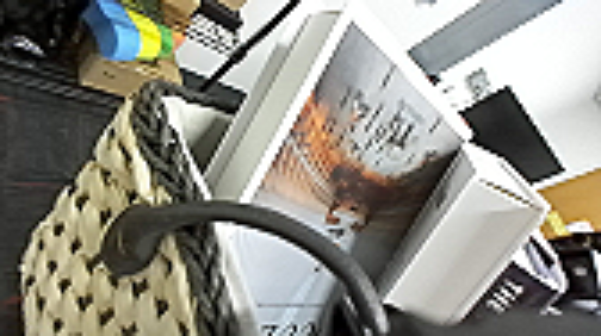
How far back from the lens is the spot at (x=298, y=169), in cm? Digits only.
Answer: 19.8
